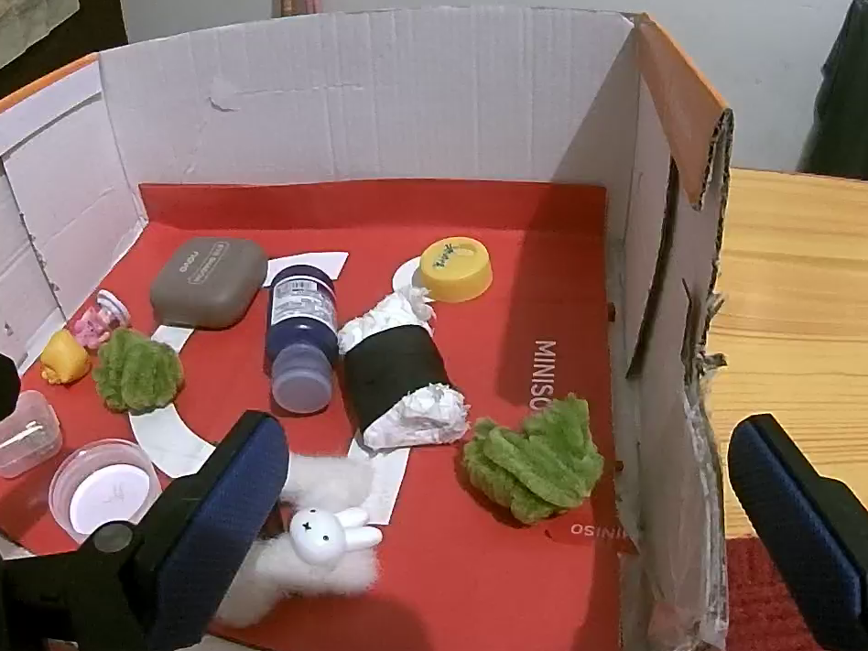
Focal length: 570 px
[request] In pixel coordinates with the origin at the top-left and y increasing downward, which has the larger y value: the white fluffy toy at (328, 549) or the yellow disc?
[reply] the white fluffy toy
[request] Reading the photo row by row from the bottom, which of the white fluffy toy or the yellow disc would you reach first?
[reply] the white fluffy toy
